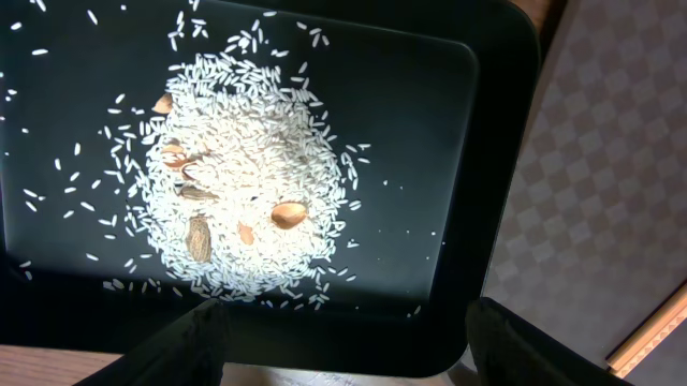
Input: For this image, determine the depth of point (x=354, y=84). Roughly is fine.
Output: 185 millimetres.
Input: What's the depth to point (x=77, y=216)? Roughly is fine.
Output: 192 millimetres.
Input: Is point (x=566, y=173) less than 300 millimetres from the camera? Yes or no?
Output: Yes.
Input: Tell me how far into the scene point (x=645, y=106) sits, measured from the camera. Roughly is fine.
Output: 198 millimetres.
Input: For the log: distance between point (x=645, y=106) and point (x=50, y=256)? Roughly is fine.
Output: 352 millimetres.
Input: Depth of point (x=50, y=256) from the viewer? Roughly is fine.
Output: 197 millimetres.
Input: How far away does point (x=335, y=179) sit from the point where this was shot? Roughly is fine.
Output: 195 millimetres.
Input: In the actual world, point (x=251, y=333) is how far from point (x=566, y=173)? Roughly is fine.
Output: 205 millimetres.
